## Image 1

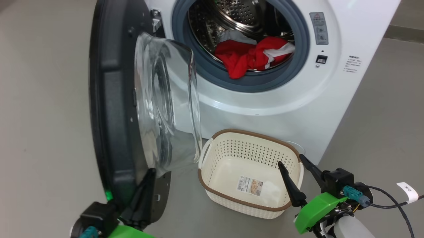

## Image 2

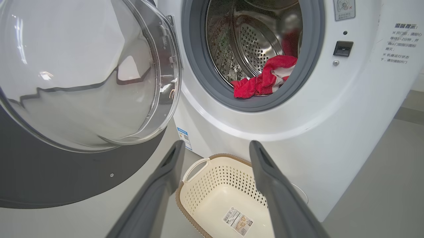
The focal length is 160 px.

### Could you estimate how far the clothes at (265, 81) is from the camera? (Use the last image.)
16.0 in

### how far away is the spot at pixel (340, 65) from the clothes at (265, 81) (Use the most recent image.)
6.9 in

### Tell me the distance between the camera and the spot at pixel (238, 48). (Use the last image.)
25.1 in

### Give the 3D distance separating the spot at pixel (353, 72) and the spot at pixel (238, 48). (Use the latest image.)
18.3 in

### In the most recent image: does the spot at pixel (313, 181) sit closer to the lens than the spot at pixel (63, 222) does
yes

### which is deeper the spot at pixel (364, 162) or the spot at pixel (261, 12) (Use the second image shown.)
the spot at pixel (261, 12)

